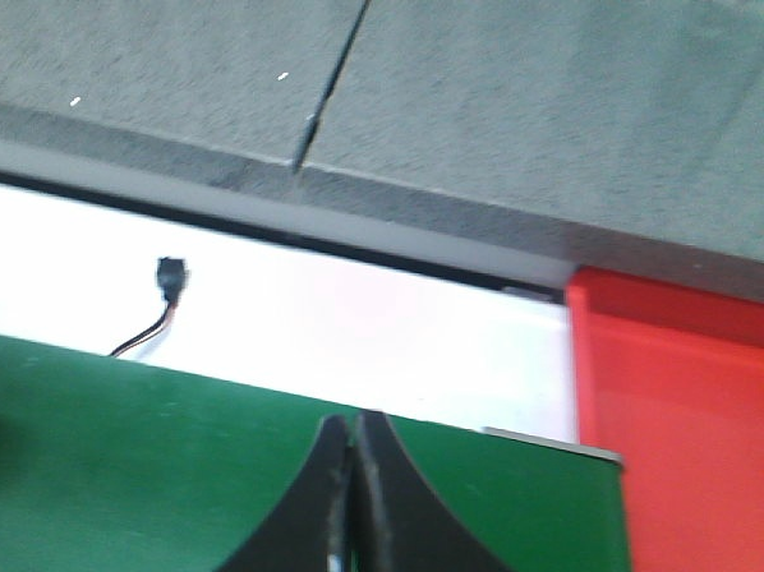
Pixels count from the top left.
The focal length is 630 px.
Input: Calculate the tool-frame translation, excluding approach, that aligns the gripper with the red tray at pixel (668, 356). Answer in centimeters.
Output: 24 cm right, 14 cm down
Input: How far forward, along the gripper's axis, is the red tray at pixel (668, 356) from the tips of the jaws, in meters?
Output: 0.34 m
